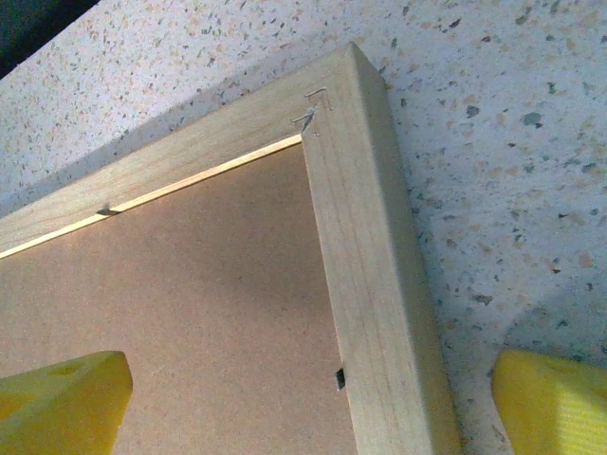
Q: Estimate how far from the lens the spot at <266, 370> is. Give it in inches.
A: Looks like 4.9 inches.
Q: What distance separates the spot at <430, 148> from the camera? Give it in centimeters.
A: Estimated at 10.3 centimeters.
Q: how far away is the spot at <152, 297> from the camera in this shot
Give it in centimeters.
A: The depth is 14.9 centimeters.
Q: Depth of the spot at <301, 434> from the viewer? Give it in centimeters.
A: 11.8 centimeters, roughly.
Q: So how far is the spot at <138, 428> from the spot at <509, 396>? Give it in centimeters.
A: I'd say 14.4 centimeters.
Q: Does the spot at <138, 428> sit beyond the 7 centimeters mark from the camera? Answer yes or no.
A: Yes
